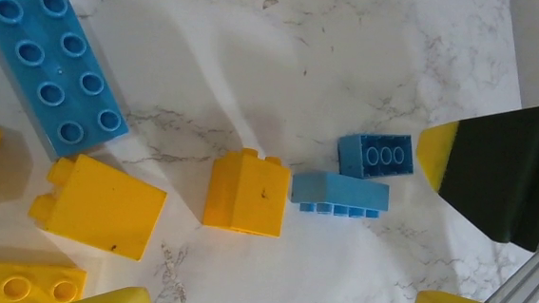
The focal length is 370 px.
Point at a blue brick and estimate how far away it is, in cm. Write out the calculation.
Pixel: (31, 28)
Edges: (14, 81), (89, 46)
Apparent span = √((89 - 14)² + (81 - 46)²) = 83 px
Physical span ≈ 3.1 cm
Distance = focal length × physical span / apparent span = 370 × 3.1 / 83 = 13.8 cm
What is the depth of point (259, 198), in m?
0.192
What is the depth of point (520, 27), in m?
0.520
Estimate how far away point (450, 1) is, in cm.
38.7
